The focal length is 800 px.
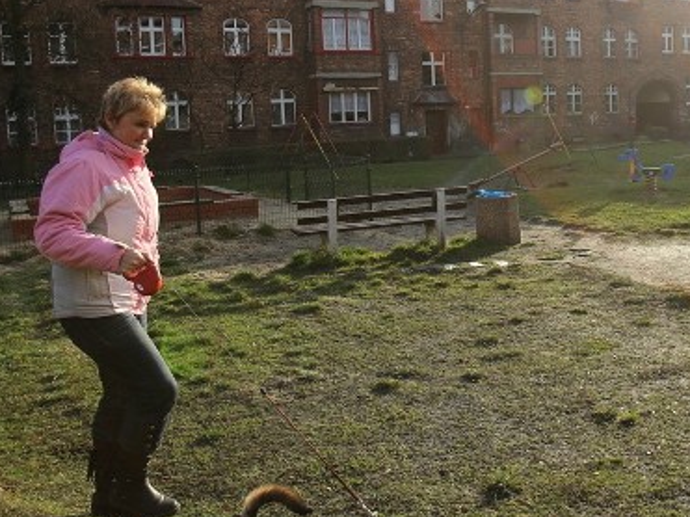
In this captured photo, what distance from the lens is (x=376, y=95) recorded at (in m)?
37.9

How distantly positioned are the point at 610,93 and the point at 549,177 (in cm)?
2400

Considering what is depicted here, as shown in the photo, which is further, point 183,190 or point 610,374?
point 183,190

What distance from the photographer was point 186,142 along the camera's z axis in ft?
114

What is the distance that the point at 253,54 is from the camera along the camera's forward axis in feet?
117

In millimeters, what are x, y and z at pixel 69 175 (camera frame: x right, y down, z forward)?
(-1326, -417, 4046)

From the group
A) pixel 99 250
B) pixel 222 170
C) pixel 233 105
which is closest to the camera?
pixel 99 250

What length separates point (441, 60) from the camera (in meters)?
39.7

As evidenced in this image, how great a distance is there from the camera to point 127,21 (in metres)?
33.4

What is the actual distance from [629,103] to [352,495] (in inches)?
1811

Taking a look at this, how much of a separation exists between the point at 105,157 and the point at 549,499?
116 inches

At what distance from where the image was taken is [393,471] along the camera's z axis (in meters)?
4.91

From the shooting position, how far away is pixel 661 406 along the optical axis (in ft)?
18.2

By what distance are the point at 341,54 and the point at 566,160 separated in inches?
484

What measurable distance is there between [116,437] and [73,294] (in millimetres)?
790

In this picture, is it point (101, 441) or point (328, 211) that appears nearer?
point (101, 441)

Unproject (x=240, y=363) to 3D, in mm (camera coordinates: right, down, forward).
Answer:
(-887, 897, 7300)

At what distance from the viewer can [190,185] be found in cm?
1857

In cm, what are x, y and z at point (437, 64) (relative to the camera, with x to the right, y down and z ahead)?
(474, -988, 3962)

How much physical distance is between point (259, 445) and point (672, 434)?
2664 mm

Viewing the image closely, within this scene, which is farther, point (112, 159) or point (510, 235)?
point (510, 235)

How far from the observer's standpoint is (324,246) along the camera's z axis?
493 inches

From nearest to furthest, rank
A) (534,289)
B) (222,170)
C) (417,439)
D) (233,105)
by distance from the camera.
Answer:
(417,439) → (534,289) → (222,170) → (233,105)
